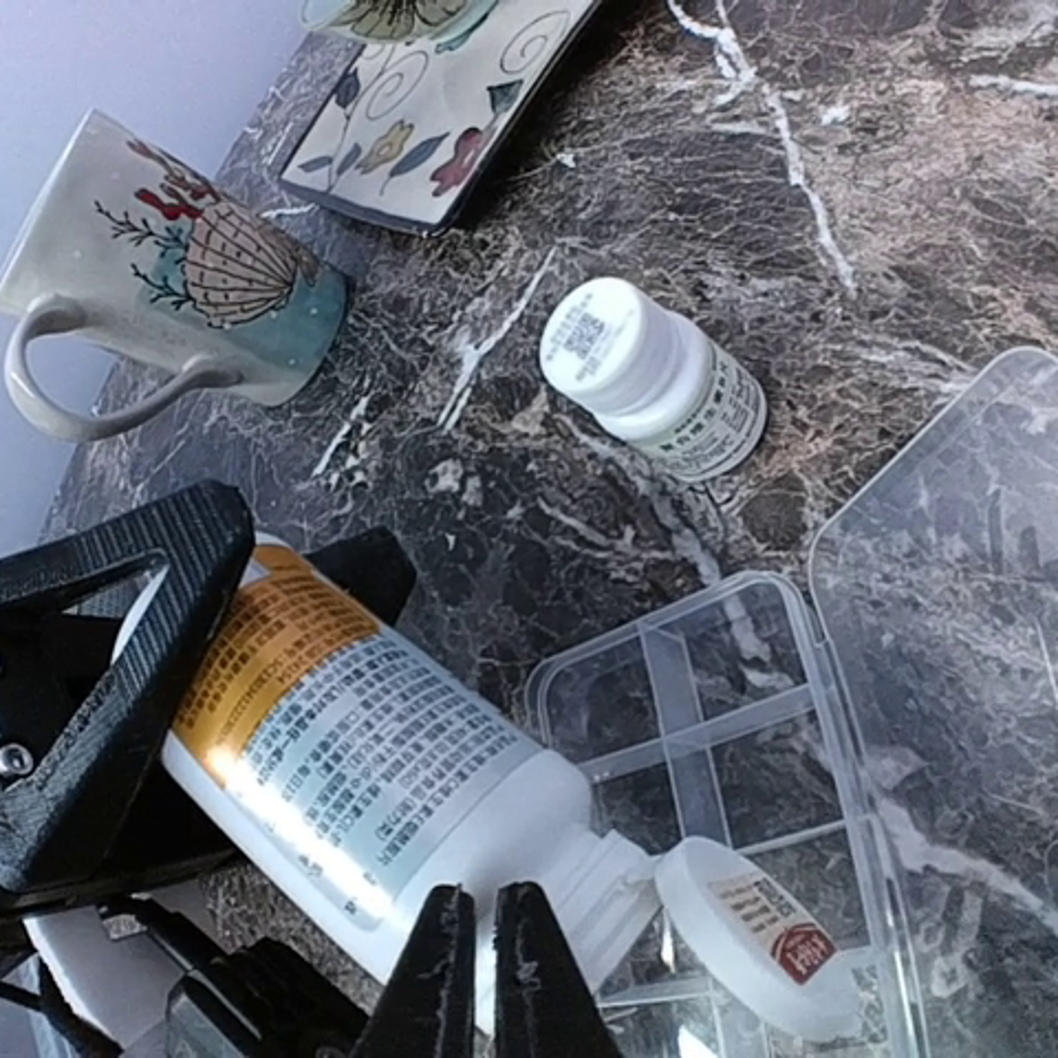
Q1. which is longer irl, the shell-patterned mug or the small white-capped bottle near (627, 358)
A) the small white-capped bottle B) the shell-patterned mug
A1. B

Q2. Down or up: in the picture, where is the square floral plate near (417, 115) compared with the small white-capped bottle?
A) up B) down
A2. A

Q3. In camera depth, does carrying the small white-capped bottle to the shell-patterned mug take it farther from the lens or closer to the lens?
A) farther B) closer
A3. A

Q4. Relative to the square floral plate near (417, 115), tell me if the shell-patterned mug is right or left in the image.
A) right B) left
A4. B

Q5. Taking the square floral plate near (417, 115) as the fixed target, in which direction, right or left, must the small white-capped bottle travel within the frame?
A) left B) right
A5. A

